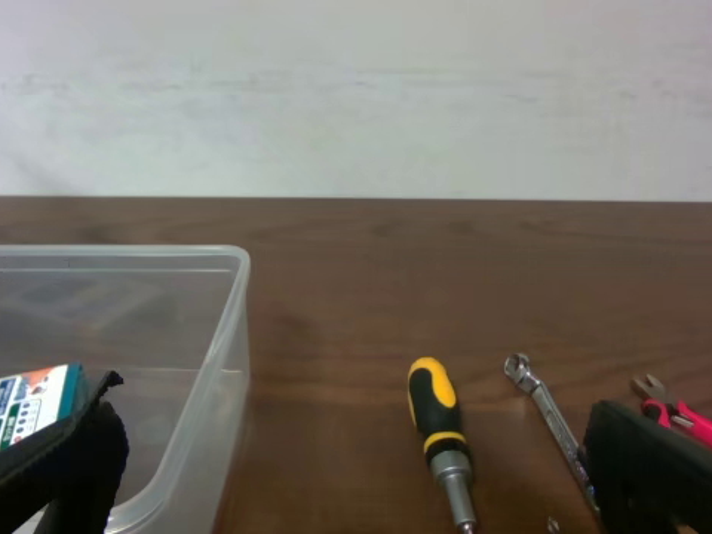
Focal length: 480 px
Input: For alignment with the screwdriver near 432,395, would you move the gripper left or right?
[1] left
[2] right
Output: [2]
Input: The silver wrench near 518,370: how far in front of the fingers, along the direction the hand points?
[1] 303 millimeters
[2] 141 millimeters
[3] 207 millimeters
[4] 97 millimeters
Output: [3]
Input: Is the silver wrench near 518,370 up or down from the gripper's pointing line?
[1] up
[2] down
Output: [2]
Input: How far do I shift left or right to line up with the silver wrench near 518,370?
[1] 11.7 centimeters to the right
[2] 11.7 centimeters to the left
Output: [1]
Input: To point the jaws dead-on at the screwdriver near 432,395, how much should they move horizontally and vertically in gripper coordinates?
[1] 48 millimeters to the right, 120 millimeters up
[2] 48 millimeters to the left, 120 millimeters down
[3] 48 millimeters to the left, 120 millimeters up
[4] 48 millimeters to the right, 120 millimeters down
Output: [4]
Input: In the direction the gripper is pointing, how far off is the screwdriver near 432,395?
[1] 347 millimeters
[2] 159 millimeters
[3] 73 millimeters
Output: [2]
